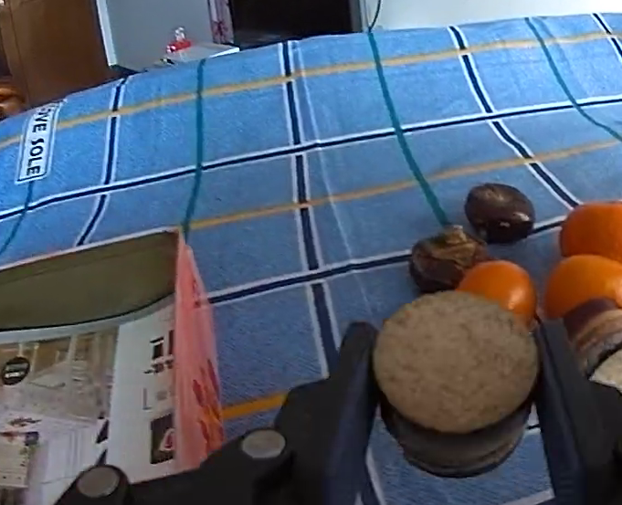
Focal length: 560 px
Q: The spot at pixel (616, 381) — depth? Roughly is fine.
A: 17 centimetres
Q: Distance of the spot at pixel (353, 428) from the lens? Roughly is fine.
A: 9 centimetres
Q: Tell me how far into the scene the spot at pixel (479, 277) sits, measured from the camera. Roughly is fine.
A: 22 centimetres
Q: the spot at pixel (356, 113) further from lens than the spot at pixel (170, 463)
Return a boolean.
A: true
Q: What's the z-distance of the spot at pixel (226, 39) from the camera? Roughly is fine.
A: 237 centimetres
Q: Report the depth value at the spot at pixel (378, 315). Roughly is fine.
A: 25 centimetres
